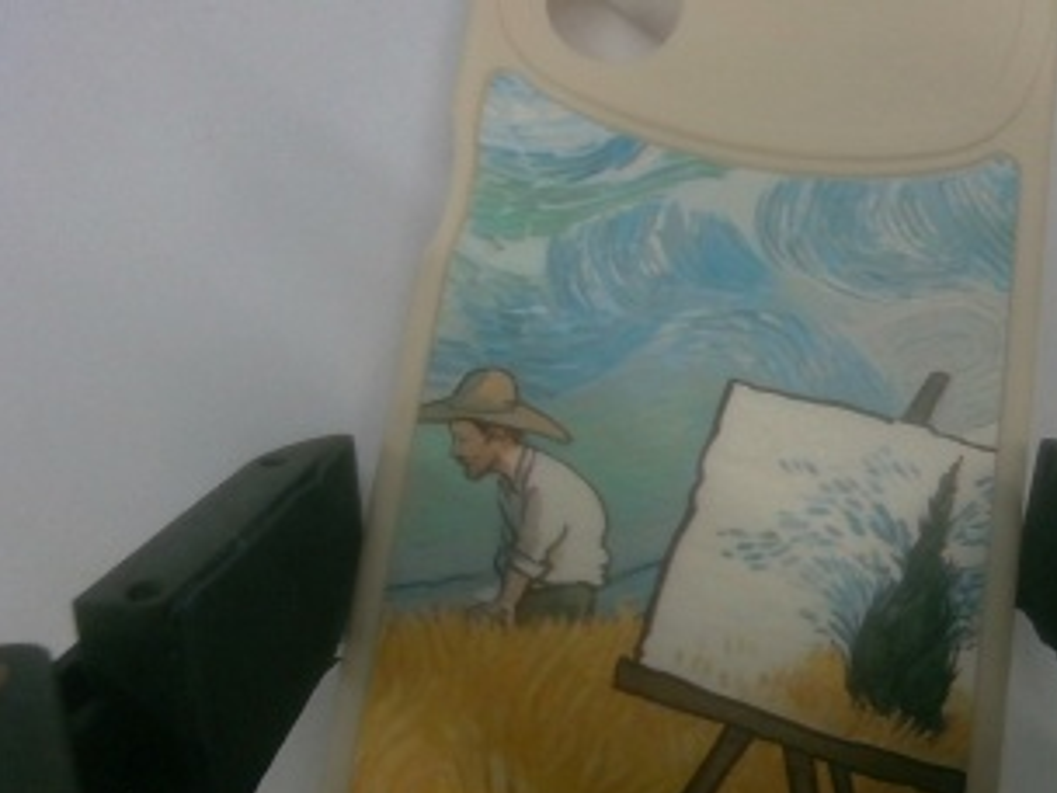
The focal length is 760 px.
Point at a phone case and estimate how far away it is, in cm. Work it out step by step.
Location: (686, 582)
Opposite edges: (397, 392), (1024, 440)
Size in the image = sqrt((1024 - 397)^2 + (440 - 392)^2) = 629 px
Physical size: about 8.0 cm
Depth = focal length * physical size / size in the image = 760 * 8.0 / 629 = 9.7 cm
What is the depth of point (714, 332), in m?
0.095
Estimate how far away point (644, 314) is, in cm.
9.5
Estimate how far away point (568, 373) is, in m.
0.094
